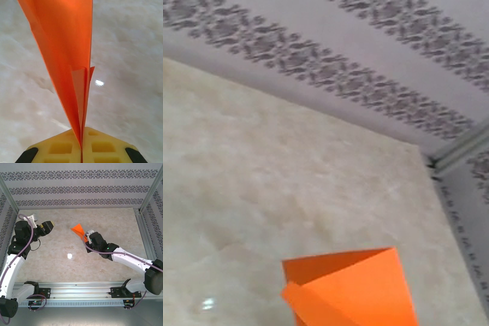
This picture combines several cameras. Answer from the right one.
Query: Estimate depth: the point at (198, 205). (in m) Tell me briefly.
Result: 0.504 metres, roughly.
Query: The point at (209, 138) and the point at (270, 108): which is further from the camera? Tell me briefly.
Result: I think the point at (270, 108).
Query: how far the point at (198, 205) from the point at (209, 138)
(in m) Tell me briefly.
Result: About 0.098 metres apart.
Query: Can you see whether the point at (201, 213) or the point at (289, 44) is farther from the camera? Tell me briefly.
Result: I'd go with the point at (289, 44).
